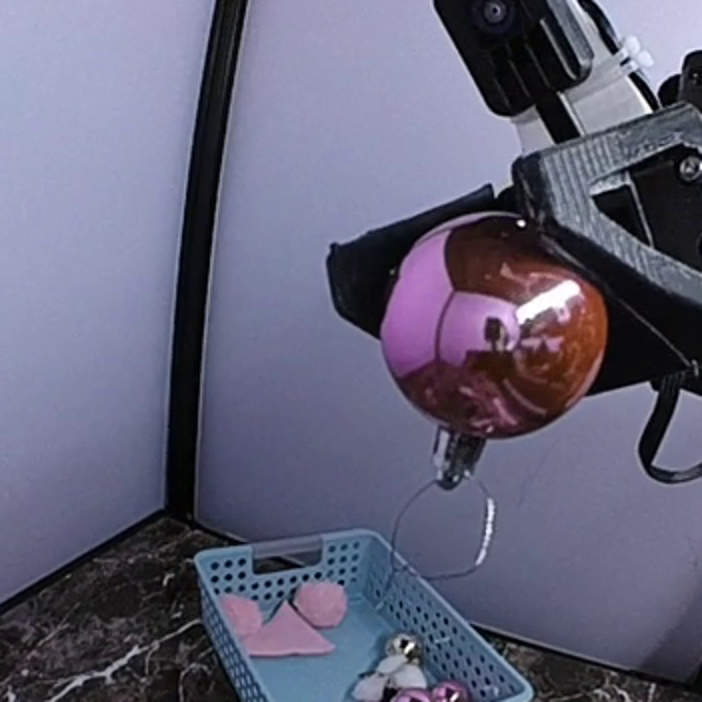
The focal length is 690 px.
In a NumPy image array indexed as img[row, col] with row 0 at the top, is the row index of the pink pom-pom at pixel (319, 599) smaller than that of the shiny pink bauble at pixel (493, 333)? No.
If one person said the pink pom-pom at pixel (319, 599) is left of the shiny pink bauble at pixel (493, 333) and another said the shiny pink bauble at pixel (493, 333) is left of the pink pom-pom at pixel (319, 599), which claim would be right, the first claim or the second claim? The first claim.
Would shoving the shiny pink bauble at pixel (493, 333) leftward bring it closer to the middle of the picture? Yes.
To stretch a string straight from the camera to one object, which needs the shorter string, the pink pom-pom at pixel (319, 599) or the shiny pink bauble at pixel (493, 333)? The shiny pink bauble.
